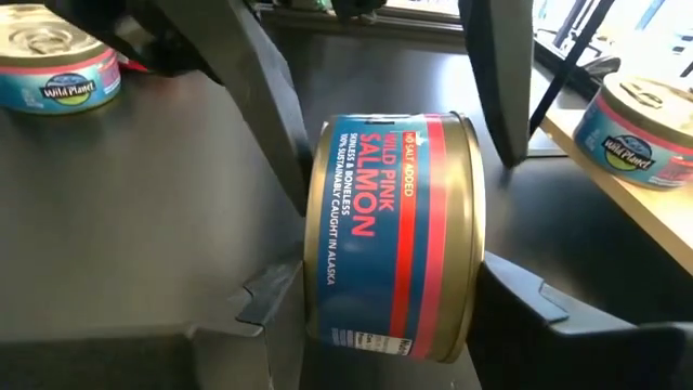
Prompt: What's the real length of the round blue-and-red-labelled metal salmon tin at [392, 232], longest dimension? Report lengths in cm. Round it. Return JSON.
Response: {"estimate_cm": 7}

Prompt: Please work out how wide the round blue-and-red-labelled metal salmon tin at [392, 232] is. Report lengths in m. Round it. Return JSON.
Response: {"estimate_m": 0.04}

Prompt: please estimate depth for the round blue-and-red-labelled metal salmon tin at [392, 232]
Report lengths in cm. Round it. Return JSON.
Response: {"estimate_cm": 8}

